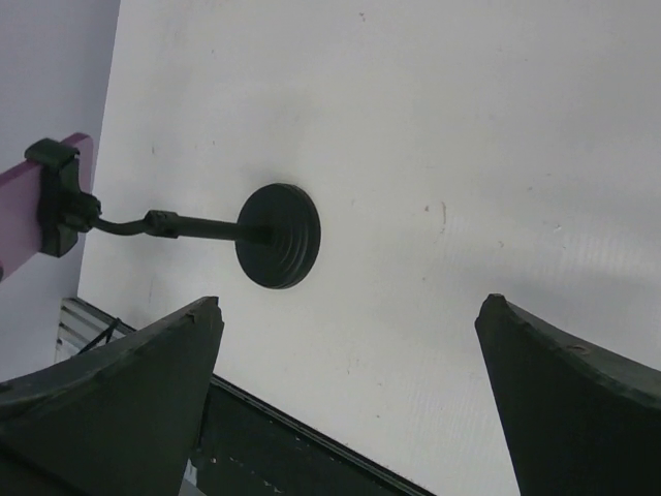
**From the camera's viewpoint, is the point at x=458, y=366 closer in than the point at x=354, y=79?**
yes

**i need the depth for the point at x=313, y=457
(in mm) Roughly is fine.**
442mm

**The point at x=167, y=186 is how far from the camera in mm? Roughly is fine.**
609mm

